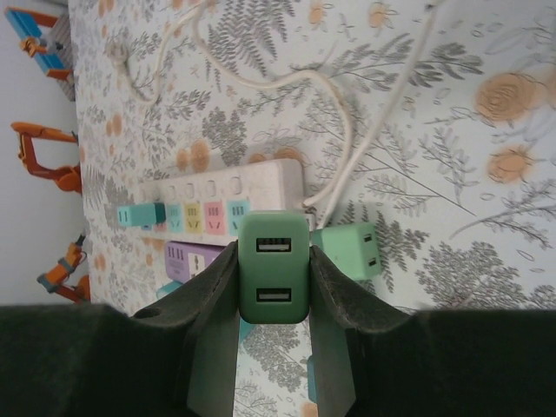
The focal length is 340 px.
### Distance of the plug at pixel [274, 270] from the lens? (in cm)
11.9 cm or so.

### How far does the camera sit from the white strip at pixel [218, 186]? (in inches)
It's 13.6 in away.

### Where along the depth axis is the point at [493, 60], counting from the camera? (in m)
Somewhere near 0.195 m.

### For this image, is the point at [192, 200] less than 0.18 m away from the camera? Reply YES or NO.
NO

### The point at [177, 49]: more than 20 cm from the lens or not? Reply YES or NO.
YES

